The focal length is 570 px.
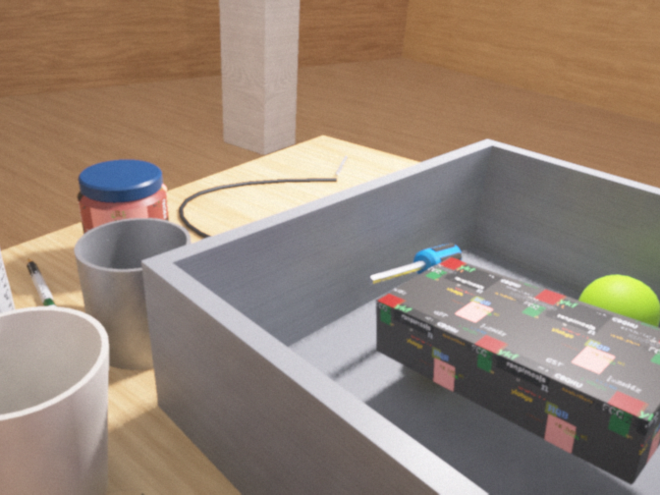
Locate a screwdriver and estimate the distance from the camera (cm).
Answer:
(420, 262), 47.3 cm

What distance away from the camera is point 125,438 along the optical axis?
372 mm

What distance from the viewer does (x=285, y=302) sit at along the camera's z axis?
43.9 centimetres

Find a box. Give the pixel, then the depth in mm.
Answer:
[543, 361], 322 mm

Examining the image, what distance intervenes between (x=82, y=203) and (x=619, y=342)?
0.437 meters

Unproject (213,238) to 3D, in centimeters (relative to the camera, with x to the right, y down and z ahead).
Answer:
(-7.8, -0.6, 37.4)

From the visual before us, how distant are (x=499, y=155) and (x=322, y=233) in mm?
242

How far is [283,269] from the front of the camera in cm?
42.2

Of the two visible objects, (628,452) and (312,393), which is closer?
(312,393)

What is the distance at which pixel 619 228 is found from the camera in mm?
522

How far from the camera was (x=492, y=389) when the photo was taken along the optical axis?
1.122ft

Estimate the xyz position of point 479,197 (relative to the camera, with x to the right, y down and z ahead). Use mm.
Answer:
(158, -53, 610)

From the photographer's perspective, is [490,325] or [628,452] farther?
[490,325]

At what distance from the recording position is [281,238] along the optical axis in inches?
16.04

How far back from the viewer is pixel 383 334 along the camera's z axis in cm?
39.6

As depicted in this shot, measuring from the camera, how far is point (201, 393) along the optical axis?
0.338 meters

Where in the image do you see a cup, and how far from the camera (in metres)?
(19, 380), 0.324 metres

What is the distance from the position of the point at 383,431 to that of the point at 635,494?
223 mm

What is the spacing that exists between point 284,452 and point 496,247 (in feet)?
1.317

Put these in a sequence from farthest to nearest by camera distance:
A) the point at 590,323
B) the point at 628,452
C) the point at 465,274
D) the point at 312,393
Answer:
the point at 465,274 > the point at 590,323 > the point at 628,452 > the point at 312,393

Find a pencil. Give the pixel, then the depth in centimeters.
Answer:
(40,284), 50.9 centimeters
